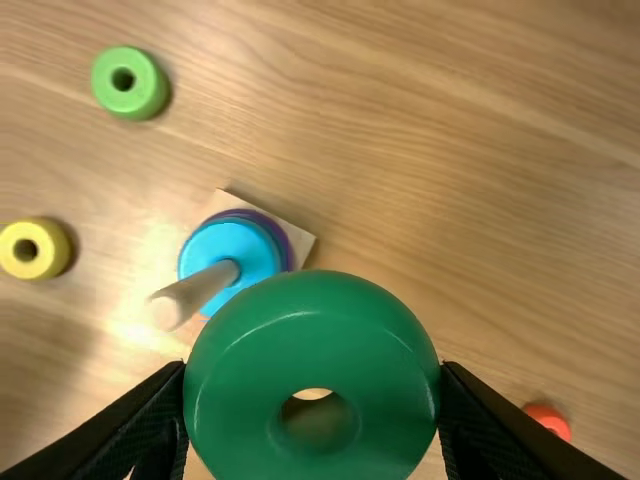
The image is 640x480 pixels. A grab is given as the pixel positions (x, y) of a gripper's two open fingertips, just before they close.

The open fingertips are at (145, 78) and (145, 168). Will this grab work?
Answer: No

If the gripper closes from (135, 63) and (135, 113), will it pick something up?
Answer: No

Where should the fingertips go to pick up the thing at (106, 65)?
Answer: [[107, 126], [162, 50]]

